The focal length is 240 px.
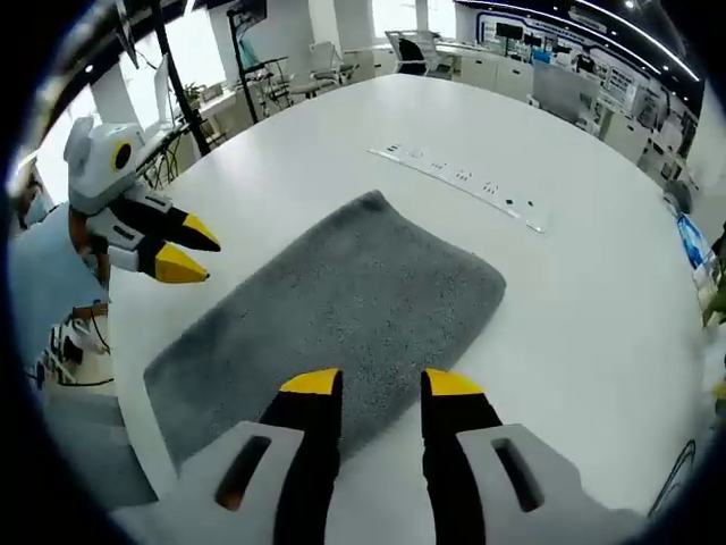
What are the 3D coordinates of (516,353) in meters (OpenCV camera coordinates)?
(0.116, 0.073, 0.160)

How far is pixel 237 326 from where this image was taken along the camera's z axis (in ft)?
0.609

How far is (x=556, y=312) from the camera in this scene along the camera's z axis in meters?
0.173

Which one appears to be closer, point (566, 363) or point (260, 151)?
point (566, 363)

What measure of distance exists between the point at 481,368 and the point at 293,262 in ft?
0.611

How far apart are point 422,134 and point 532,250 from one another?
285mm

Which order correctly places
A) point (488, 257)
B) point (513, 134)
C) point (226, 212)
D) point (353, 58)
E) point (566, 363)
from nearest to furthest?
point (566, 363) < point (488, 257) < point (226, 212) < point (513, 134) < point (353, 58)

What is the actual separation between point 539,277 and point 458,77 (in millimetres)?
2820

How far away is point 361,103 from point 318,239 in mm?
494

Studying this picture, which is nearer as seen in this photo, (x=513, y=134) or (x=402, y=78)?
(x=513, y=134)

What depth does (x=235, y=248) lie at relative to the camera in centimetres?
26.3

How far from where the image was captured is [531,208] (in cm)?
25.1

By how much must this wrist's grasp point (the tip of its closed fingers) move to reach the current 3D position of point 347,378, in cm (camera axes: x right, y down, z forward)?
(-3.0, 2.5, 2.6)

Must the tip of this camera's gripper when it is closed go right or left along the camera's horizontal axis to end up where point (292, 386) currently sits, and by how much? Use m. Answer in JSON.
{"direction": "left", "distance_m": 0.044}

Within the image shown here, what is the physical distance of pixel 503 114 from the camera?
44.8 centimetres

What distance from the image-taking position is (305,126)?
0.468m

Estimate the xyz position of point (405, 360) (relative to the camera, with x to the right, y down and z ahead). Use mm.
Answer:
(22, 67, 156)

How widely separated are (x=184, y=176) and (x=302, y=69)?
3.183 meters

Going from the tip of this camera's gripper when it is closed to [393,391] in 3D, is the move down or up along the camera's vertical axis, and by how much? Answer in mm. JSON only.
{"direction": "down", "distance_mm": 31}

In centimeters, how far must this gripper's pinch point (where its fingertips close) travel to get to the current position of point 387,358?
3.3

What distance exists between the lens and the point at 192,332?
0.182 metres

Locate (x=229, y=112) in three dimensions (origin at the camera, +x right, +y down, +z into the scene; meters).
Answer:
(-1.562, -1.628, 1.852)

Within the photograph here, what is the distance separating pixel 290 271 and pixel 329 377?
0.137m

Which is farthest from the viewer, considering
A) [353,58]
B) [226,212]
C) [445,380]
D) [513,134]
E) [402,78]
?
[353,58]

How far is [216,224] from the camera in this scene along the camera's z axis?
0.981 ft

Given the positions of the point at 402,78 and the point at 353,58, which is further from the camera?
the point at 353,58

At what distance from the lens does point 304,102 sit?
613 mm
